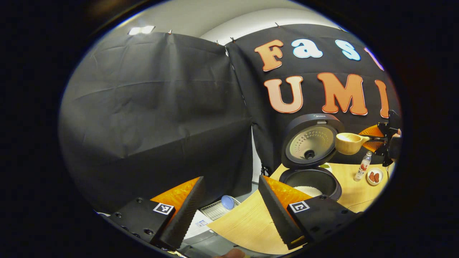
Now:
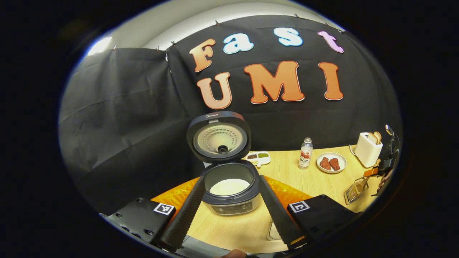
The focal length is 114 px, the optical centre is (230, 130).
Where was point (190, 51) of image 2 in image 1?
[256, 49]
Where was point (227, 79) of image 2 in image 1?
[300, 83]
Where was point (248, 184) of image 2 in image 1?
[318, 193]
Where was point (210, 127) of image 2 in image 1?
[313, 128]
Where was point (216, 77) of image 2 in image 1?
[288, 79]
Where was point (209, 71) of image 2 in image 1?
[279, 72]
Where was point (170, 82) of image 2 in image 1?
[233, 78]
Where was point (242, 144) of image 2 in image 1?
[327, 151]
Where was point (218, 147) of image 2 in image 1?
[306, 152]
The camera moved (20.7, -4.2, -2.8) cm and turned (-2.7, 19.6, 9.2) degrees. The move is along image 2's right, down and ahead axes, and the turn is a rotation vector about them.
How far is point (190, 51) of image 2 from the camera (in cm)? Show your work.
In image 1: (256, 49)
Lens distortion: too large to triangulate
Depth by eye ≈ 79.0 cm
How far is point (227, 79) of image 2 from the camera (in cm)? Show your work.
In image 1: (300, 83)
Lens distortion: too large to triangulate
Depth by eye ≈ 76.3 cm
